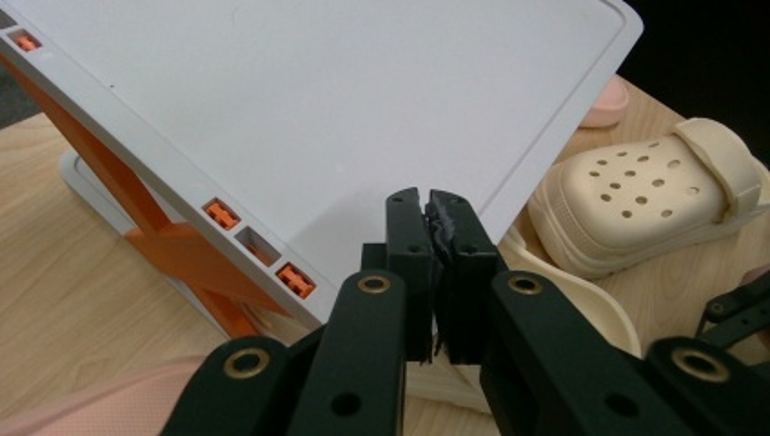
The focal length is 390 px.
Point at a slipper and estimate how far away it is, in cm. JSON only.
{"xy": [634, 200], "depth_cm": 29.5}
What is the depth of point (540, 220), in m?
0.32
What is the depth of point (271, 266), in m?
0.10
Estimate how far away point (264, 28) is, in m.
0.15
